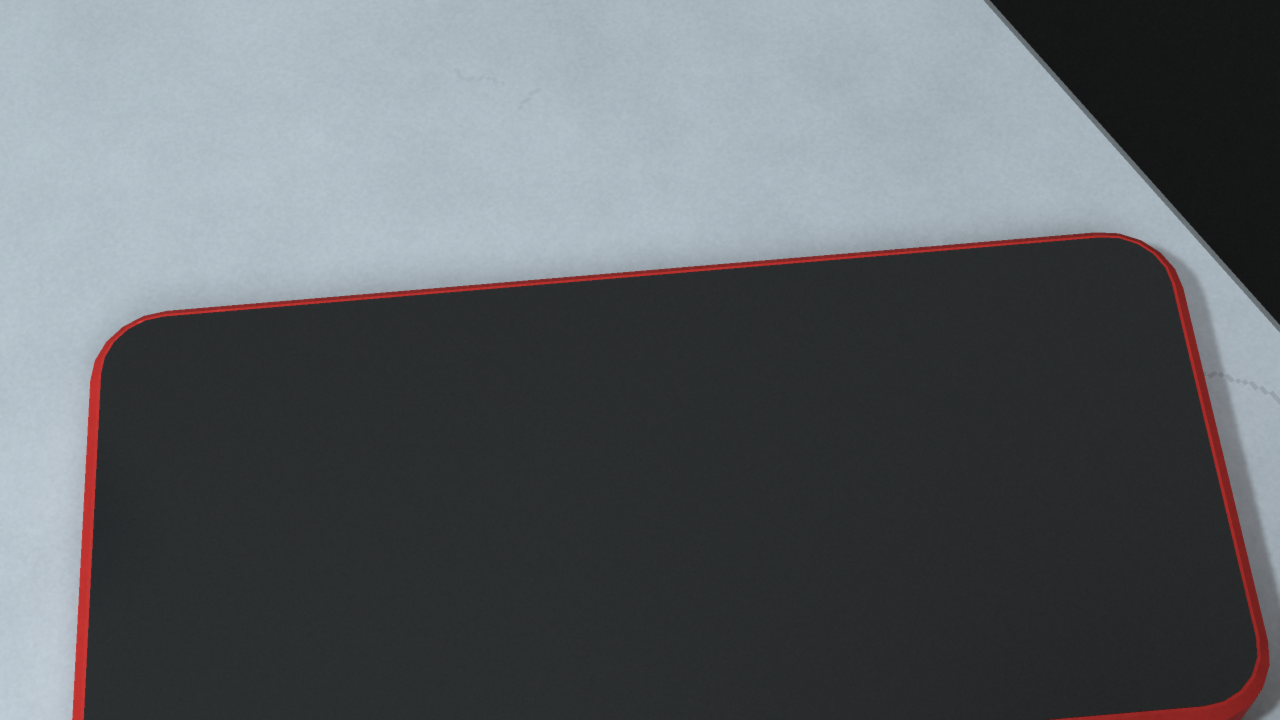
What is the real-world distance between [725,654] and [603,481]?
0.101 feet

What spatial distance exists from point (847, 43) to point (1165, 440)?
8.7 centimetres

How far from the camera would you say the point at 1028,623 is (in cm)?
29.1

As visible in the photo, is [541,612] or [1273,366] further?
[1273,366]

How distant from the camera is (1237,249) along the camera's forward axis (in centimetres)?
103.8

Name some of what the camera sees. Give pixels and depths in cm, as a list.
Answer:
- phone (674, 499): 30.2 cm

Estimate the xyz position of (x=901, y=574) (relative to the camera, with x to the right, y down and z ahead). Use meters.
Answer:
(0.035, 0.029, 0.295)

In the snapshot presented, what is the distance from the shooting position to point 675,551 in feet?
0.977

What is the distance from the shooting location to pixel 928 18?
13.87 inches

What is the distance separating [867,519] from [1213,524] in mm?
47

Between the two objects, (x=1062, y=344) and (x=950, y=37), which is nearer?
(x=1062, y=344)

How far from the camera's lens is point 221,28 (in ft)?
1.167

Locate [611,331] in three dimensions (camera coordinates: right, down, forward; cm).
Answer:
(-0.4, -0.4, 31.5)

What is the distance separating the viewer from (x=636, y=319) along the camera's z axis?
31.6cm

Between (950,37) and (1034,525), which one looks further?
(950,37)

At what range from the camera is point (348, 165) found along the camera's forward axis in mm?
341

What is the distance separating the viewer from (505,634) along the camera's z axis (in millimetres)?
292

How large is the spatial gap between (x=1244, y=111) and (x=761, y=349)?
0.717 m
